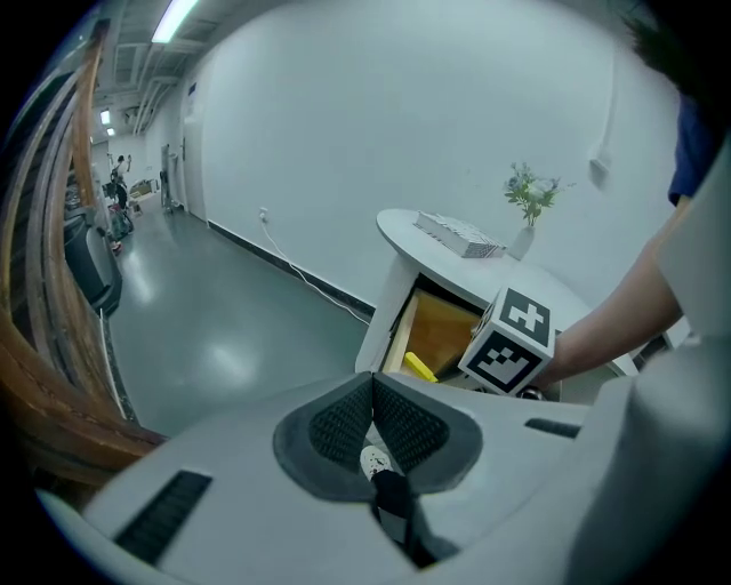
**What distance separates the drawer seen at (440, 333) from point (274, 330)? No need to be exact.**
88 centimetres

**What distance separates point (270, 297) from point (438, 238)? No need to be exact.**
110 centimetres

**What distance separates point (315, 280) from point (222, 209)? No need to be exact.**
132 centimetres

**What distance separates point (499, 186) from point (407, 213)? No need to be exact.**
44 centimetres

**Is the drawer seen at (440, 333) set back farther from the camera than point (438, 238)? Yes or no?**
yes

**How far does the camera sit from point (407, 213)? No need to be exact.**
52 centimetres

